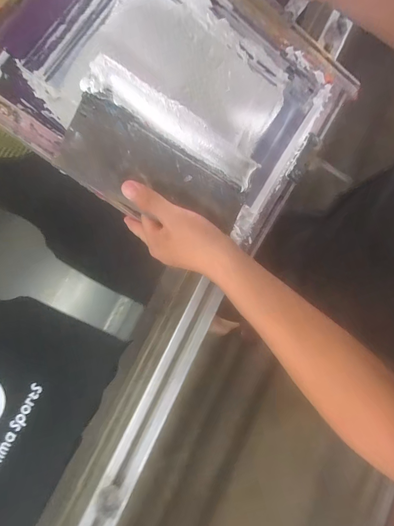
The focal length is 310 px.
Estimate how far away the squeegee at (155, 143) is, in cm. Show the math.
Opposite edges: (76, 108), (239, 214)
Actual span ≈ 22.1 cm
Span in the image = sqrt((239 - 76)^2 + (214 - 108)^2) = 194 px
Depth = focal length * actual span / span in the image = 310 * 22.1 / 194 = 35.3 cm
